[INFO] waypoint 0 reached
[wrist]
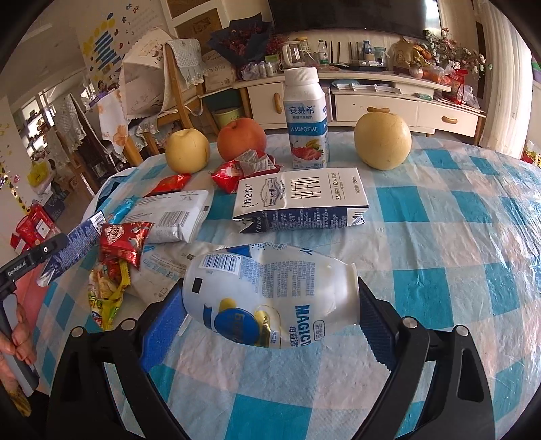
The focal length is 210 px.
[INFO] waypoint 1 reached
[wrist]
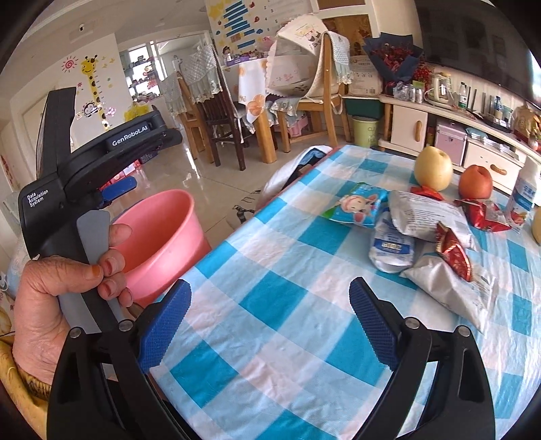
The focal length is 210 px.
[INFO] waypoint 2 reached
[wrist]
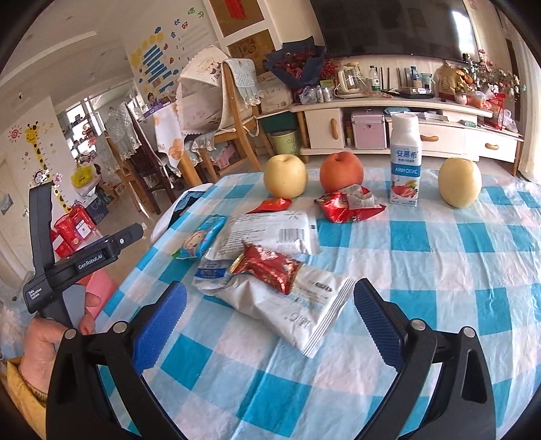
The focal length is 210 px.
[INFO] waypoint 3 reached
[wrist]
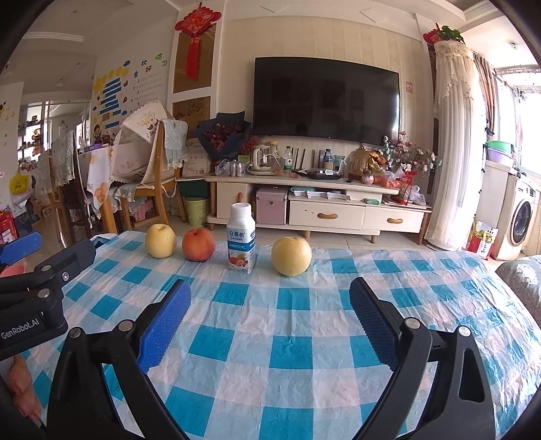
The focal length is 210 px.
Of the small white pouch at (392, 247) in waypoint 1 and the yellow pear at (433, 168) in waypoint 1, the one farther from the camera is the yellow pear.
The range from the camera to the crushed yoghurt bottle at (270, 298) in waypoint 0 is 3.6in.
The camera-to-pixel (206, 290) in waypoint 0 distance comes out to 3.7in.
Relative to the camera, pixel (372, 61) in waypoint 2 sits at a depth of 39.6in.
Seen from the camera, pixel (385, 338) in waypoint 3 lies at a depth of 2.6in.
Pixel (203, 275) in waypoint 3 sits 15.7in from the camera.
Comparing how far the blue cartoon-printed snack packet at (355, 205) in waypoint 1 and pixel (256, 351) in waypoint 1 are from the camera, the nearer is pixel (256, 351) in waypoint 1.
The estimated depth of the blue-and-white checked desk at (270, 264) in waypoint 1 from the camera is 10.0in.
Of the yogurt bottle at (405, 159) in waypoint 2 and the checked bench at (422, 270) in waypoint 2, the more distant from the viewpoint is the yogurt bottle.
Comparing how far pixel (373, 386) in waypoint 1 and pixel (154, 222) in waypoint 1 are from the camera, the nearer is pixel (373, 386) in waypoint 1.
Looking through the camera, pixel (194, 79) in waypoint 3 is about 58.2in away.
